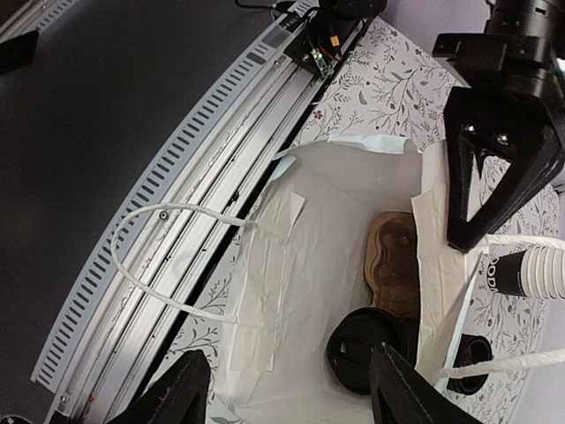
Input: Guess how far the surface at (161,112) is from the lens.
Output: It's 36.2 cm away.
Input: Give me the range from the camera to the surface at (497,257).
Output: 47.4 cm from the camera.
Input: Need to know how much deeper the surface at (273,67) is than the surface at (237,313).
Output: The gap is 20.4 cm.
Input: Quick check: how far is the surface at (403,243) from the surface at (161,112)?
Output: Roughly 35.3 cm.
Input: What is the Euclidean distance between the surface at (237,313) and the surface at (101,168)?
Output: About 25.9 cm, straight-line.
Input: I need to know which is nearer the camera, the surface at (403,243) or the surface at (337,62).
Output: the surface at (403,243)
